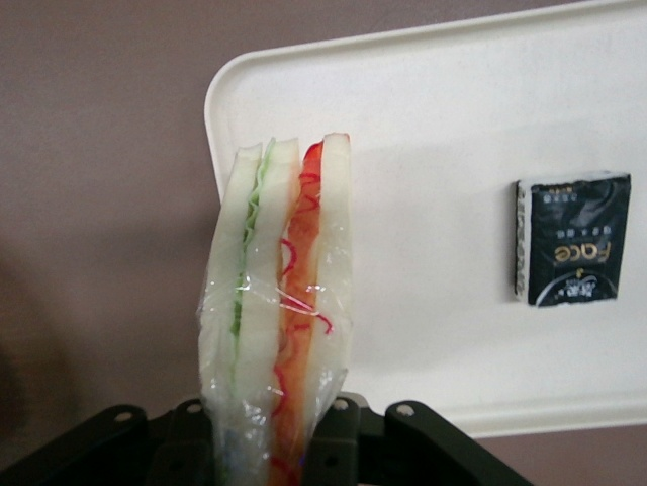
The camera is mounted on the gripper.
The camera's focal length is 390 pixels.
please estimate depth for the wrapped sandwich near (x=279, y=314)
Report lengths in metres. Approx. 0.135 m
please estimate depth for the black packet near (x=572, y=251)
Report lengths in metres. Approx. 0.222 m
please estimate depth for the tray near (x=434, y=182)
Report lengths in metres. Approx. 0.243 m
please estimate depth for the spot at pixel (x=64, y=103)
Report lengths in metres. Approx. 0.240 m
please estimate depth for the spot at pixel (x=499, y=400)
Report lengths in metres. Approx. 0.281 m
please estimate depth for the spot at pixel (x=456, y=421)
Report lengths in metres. Approx. 0.285 m
